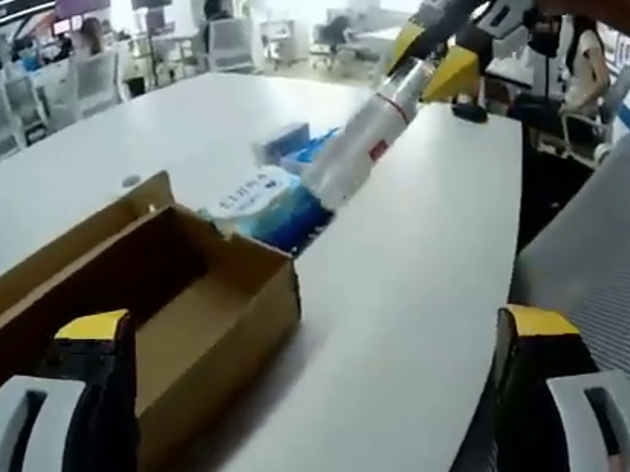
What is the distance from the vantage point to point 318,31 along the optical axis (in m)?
4.103

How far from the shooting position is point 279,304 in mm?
254

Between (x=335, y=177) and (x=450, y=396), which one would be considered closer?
(x=335, y=177)

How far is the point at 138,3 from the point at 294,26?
100.88 inches

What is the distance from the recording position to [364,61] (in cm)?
395.3

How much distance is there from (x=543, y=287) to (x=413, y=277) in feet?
0.488

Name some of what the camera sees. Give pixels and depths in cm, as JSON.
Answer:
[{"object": "white tube", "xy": [361, 144], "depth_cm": 20.1}, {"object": "brown shoe box", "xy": [152, 301], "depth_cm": 31.4}, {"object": "white worktop", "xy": [419, 294], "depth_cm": 33.0}]

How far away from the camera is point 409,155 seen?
56.1cm

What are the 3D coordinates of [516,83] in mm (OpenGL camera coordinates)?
(548, 380, -674)

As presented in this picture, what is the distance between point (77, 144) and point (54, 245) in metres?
0.509

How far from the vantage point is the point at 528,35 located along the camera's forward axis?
163mm

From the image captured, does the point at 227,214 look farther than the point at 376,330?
Yes

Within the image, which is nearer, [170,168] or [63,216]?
[63,216]

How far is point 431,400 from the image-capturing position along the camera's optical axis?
240 mm

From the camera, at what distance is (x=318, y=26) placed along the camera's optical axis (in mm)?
4093

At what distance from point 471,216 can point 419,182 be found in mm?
109

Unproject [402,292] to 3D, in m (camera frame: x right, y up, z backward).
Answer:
(0.093, -0.062, -0.335)

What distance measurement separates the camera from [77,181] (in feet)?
1.714
